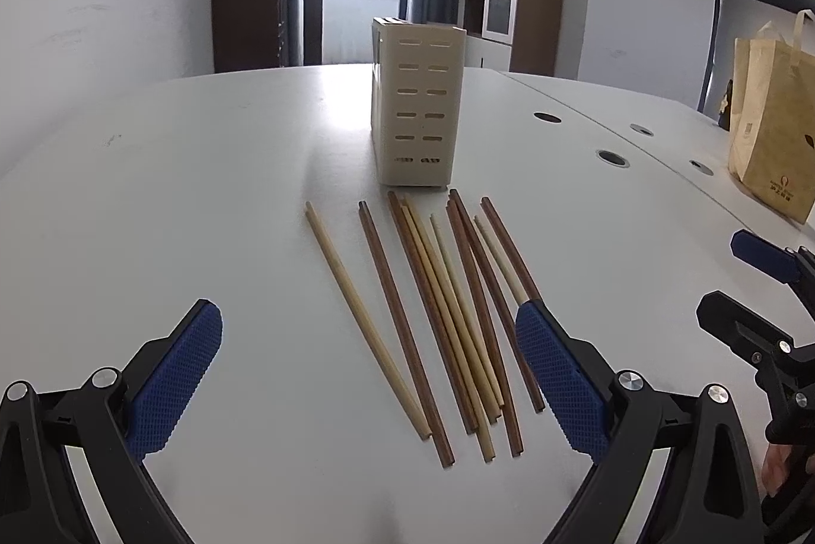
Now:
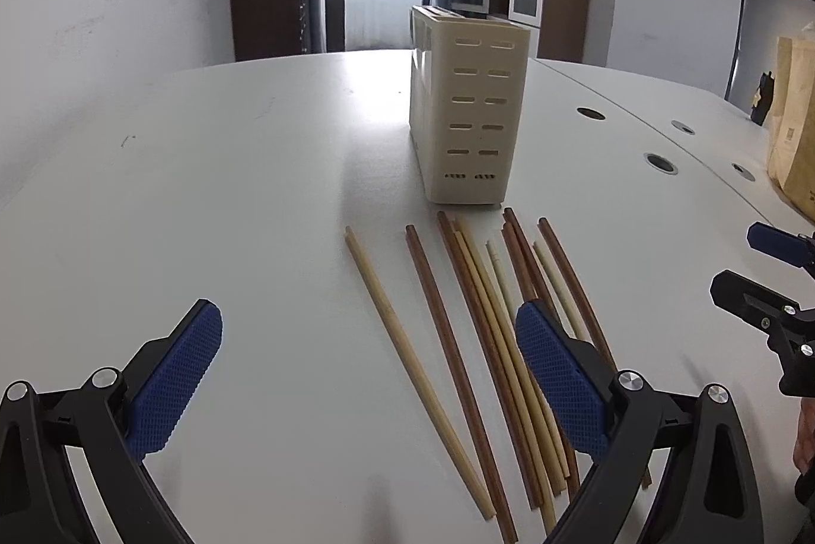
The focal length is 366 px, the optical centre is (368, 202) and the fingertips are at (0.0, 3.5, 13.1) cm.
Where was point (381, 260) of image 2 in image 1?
[337, 231]
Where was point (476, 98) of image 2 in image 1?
[418, 90]
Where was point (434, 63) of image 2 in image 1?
[383, 61]
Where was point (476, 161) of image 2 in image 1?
[421, 146]
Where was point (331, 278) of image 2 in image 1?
[295, 250]
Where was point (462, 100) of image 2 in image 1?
[407, 92]
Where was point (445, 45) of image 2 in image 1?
[390, 45]
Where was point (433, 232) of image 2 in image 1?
[383, 209]
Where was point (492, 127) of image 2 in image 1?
[434, 115]
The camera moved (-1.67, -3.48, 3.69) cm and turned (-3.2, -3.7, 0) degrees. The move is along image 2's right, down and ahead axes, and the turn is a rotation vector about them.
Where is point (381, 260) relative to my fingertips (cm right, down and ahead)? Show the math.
In image 1: (337, 231)
Lens distortion: small
With the camera's turn undone = (337, 231) rotated by (3.2, 3.7, 0) degrees = (361, 210)
Disparity in y = 210 − 260 = -50 px
Pixels from centre = 210 − 202 = 8 px
Depth = (focal length × move down − pixels from centre × move ahead) ÷ disparity = (366 × (-3.48) − 8 × 3.69) ÷ (-50) = (-1273.68 − 29.52) ÷ (-50) = -1303.2 ÷ (-50) = 26.1 cm
Right of the camera = (x − centre x) × depth ÷ focal length = (381 − 368) × 26.1 ÷ 366 = 0.9 cm
Down from the camera = (y − centre y) × depth ÷ focal length = (260 − 202) × 26.1 ÷ 366 = 4.1 cm
From the fingertips = (right, down, depth) − fingertips = (0.9, 4.1, 26.1) − (0.0, 3.5, 13.1) = (0.9, 0.6, 13.0) cm
Between the fingers? no
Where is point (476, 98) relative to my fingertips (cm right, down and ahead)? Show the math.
In image 1: (418, 90)
Lens distortion: too large to triangulate
Estimated depth ≈ 25.6 cm
Right of the camera ≈ 8.0 cm
Down from the camera ≈ -7.8 cm
From the fingertips = (right, down, depth) − fingertips = (8.0, -7.8, 25.6) − (0.0, 3.5, 13.1) = (8.0, -11.3, 12.5) cm
Between the fingers? no
